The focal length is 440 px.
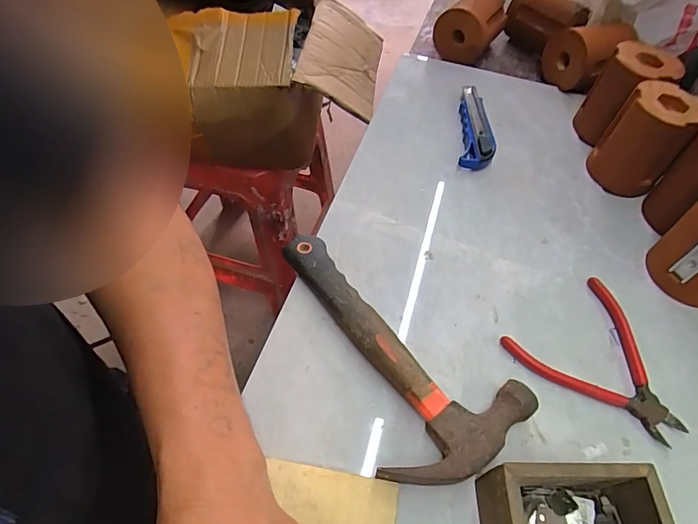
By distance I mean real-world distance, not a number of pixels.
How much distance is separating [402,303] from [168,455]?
23.4 centimetres

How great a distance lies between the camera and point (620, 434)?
0.34m

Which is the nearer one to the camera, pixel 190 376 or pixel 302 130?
pixel 190 376

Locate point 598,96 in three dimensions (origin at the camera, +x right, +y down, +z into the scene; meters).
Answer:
(0.305, -0.202, 0.527)

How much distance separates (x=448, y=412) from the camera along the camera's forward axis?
328 mm

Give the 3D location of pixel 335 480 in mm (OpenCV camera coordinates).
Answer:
(-9, 155, 313)

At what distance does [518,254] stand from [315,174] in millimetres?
865

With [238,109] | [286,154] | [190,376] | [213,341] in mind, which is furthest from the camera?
[286,154]

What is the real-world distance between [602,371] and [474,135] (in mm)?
295

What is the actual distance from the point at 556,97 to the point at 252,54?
18.77 inches

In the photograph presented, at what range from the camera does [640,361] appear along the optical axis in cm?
37.3

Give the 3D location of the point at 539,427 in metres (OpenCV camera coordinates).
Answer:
(0.151, 0.132, 0.345)

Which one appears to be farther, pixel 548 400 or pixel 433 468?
pixel 548 400

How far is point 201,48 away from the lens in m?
0.73

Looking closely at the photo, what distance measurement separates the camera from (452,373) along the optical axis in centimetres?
37.0

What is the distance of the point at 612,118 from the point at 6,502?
599 millimetres

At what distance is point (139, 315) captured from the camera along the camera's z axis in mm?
267

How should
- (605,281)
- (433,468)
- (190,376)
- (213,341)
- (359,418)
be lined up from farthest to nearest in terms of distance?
1. (605,281)
2. (359,418)
3. (433,468)
4. (213,341)
5. (190,376)

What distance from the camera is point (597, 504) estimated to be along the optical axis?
30.4cm

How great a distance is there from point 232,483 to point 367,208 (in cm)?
31.0

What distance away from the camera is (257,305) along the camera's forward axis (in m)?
1.14

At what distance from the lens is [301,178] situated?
4.263 ft

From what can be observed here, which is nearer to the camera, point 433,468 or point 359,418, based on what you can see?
point 433,468
